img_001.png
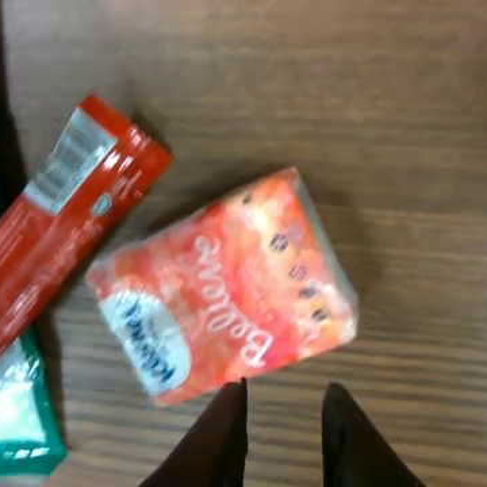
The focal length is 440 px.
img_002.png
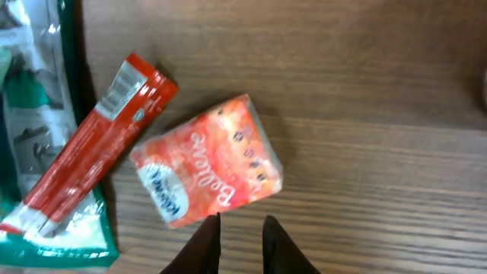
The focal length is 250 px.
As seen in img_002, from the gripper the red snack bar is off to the left.
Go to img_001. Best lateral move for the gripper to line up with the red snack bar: left.
